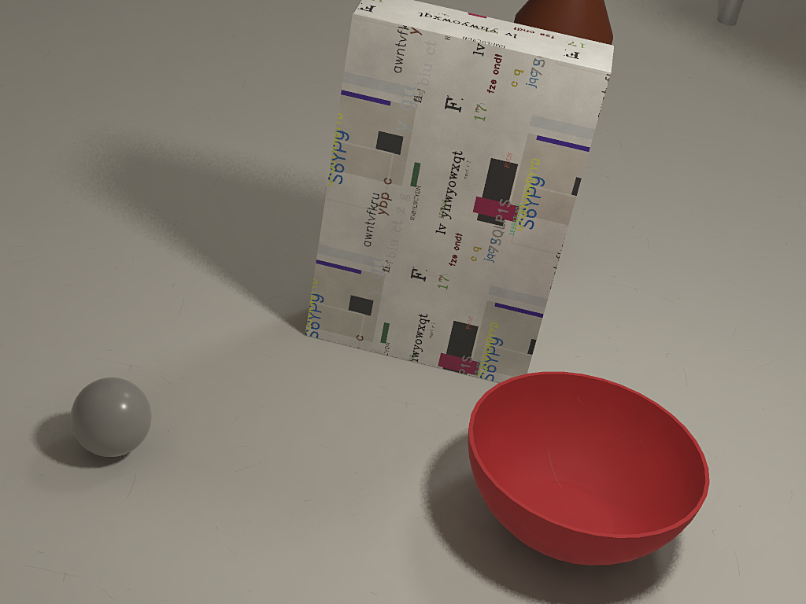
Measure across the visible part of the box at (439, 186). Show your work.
Physical size ≈ 18.8 cm
Endpoints: (331, 162), (570, 217)
Size in pixels = √((570 − 331)² + (217 − 162)²) = 245 px
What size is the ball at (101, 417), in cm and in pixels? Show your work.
Physical size ≈ 5.5 cm
Endpoints: (71, 417), (151, 417)
Size in pixels = 151 − 71 = 80 px
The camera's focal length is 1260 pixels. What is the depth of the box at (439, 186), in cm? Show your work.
Depth = focal length × physical size ÷ size in pixels = 1260 × 18.8 ÷ 245 = 96.7 cm
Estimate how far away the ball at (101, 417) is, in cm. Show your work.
Depth = focal length × physical size ÷ size in pixels = 1260 × 5.5 ÷ 80 = 86.6 cm
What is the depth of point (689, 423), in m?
1.050
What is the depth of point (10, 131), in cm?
126.1
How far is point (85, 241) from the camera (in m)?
1.125
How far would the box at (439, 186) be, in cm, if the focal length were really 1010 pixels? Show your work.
Depth = focal length × physical size ÷ size in pixels = 1010 × 18.8 ÷ 245 = 77.5 cm
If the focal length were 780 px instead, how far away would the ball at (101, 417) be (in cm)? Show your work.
Depth = focal length × physical size ÷ size in pixels = 780 × 5.5 ÷ 80 = 53.6 cm
